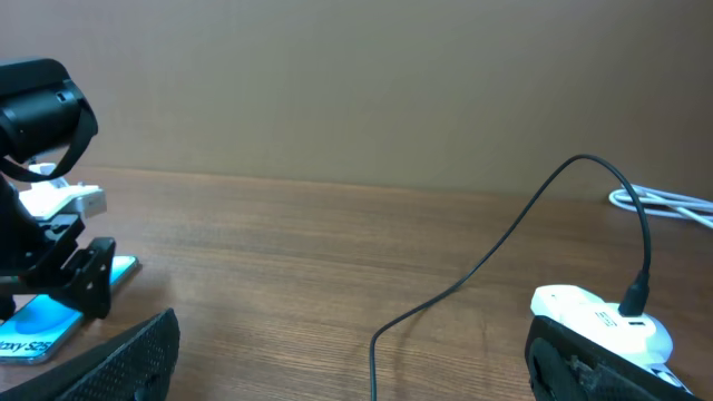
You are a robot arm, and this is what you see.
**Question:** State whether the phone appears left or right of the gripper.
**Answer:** Left

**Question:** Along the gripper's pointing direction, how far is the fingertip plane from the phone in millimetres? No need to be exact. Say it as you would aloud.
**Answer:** One hundred seventy-two millimetres

